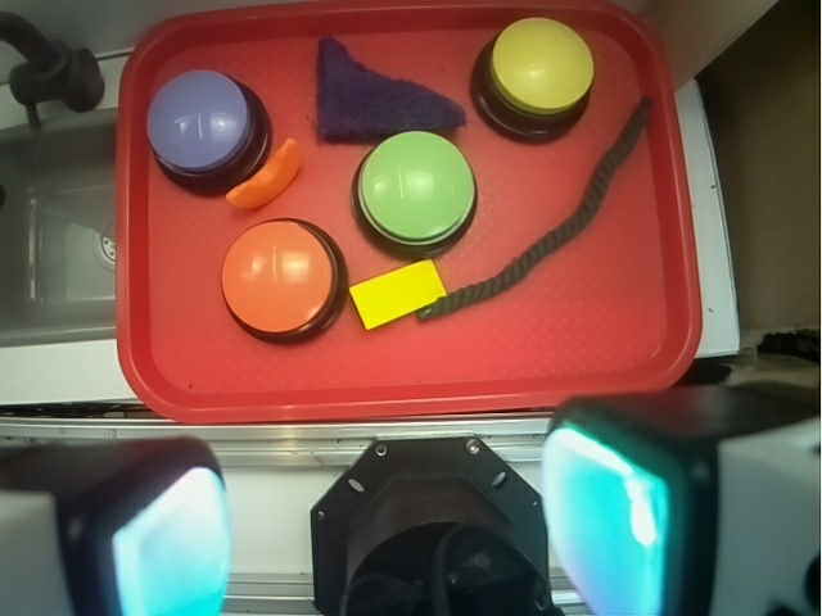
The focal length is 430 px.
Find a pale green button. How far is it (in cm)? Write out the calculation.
Pixel: (416, 188)
Opposite edges: (374, 148), (457, 237)
Size in the image = sqrt((457 - 374)^2 + (237 - 148)^2) = 122 px
Actual size ≈ 8.2 cm
Distance from the camera = focal length * actual size / size in the image = 430 * 8.2 / 122 = 28.9 cm
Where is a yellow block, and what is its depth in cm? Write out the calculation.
Pixel: (397, 294)
Opposite edges: (357, 309), (440, 276)
Size in the image = sqrt((440 - 357)^2 + (309 - 276)^2) = 89 px
Actual size ≈ 6.4 cm
Distance from the camera = focal length * actual size / size in the image = 430 * 6.4 / 89 = 30.9 cm
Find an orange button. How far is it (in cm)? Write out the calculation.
Pixel: (279, 271)
Opposite edges: (254, 335), (309, 225)
Size in the image = sqrt((309 - 254)^2 + (335 - 225)^2) = 123 px
Actual size ≈ 8.1 cm
Distance from the camera = focal length * actual size / size in the image = 430 * 8.1 / 123 = 28.3 cm
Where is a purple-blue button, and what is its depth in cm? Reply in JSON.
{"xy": [201, 116], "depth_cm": 27.7}
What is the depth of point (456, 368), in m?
0.302
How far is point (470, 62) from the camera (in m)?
0.318
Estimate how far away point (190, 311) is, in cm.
30.2
